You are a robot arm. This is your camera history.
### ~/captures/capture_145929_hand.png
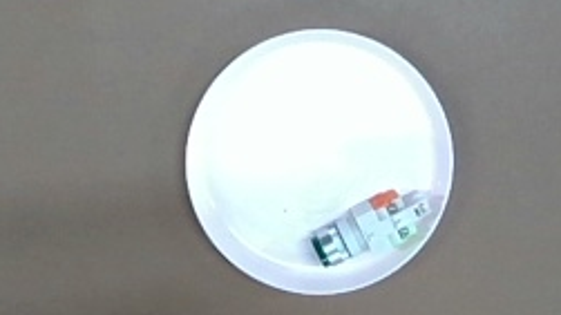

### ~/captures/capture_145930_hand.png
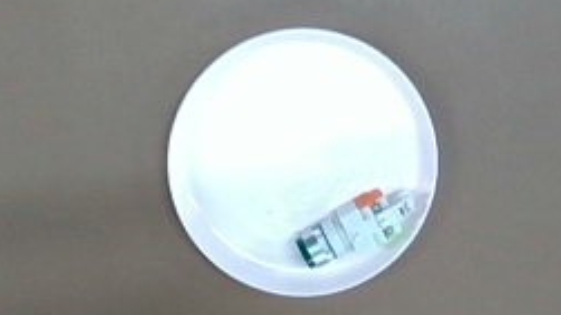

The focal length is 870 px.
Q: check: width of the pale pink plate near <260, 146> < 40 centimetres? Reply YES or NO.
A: YES
